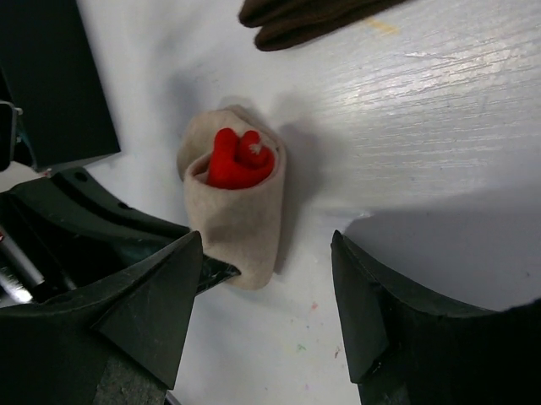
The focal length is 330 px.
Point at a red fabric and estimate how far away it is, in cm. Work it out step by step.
Location: (241, 162)
Edges: (211, 156), (273, 164)
Apparent span = √((273 - 211)² + (164 - 156)²) = 63 px
Real span ≈ 2.7 cm
Distance from the camera = focal length × real span / apparent span = 330 × 2.7 / 63 = 14.1 cm
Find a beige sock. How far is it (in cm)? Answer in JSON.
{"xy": [237, 223], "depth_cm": 15.6}
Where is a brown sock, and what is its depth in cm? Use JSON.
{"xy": [290, 23], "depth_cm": 12.3}
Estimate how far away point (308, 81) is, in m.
0.14
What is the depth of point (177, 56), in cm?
21.2
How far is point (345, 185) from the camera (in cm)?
14.2
